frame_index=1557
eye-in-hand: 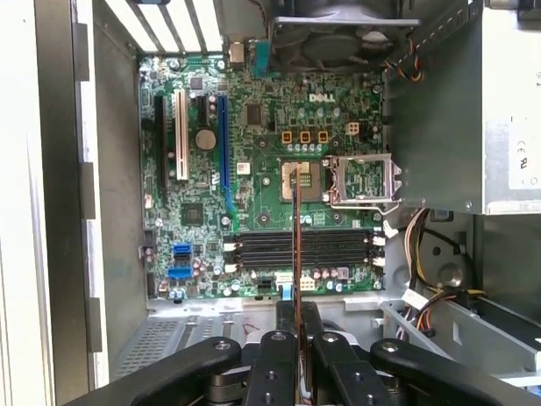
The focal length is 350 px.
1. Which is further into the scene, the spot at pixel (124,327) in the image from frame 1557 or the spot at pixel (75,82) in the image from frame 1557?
the spot at pixel (124,327) in the image from frame 1557
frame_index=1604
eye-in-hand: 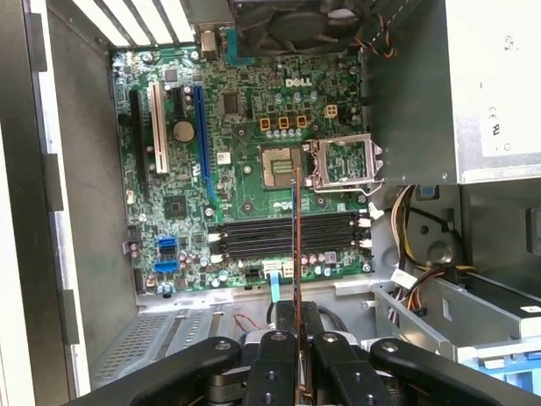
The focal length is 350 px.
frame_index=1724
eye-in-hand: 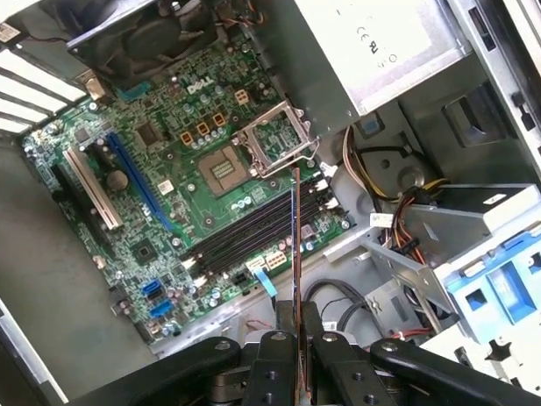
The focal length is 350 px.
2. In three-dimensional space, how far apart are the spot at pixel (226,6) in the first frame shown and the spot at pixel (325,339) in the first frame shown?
23.9 centimeters
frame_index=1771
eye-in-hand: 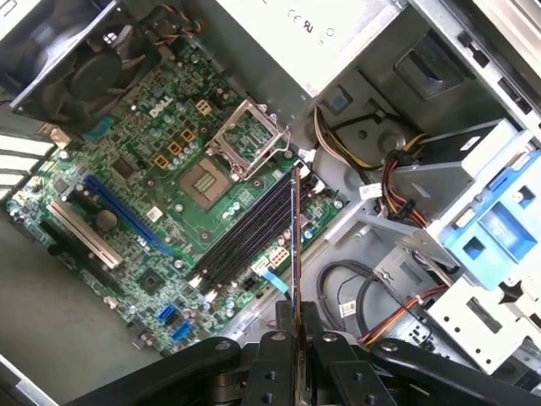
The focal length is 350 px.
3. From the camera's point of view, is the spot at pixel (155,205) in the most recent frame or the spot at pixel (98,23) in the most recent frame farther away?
the spot at pixel (155,205) in the most recent frame
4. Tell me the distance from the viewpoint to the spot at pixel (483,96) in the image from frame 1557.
21.8 centimeters
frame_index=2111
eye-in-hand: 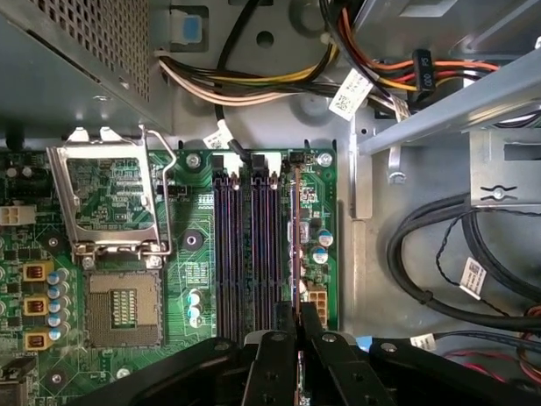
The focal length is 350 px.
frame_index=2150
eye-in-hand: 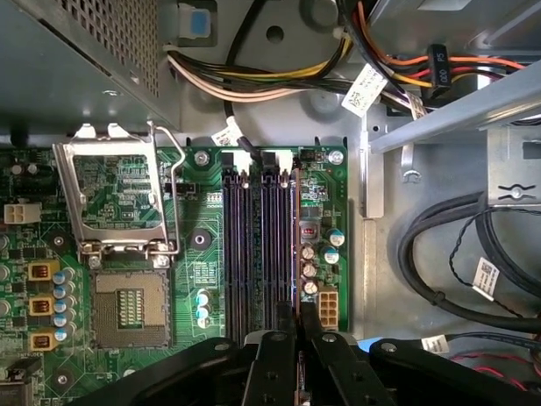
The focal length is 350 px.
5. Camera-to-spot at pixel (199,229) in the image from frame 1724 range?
35.1 centimeters
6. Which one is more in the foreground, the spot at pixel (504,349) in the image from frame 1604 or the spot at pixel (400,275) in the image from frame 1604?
the spot at pixel (504,349) in the image from frame 1604
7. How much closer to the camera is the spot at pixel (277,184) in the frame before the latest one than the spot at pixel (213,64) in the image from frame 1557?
15.8 centimeters
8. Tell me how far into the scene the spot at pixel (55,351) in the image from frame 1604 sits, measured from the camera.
19.3 centimeters
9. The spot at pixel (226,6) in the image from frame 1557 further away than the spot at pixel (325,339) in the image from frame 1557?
yes
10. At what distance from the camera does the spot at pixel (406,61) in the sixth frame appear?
16.4 centimeters
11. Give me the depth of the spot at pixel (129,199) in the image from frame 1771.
34.7 centimeters
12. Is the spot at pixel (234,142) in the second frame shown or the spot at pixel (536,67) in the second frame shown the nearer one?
the spot at pixel (536,67) in the second frame shown
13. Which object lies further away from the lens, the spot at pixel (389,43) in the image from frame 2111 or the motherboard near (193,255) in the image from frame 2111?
the motherboard near (193,255) in the image from frame 2111
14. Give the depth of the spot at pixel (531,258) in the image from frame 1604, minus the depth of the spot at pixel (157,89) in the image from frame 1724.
-7.0 centimeters
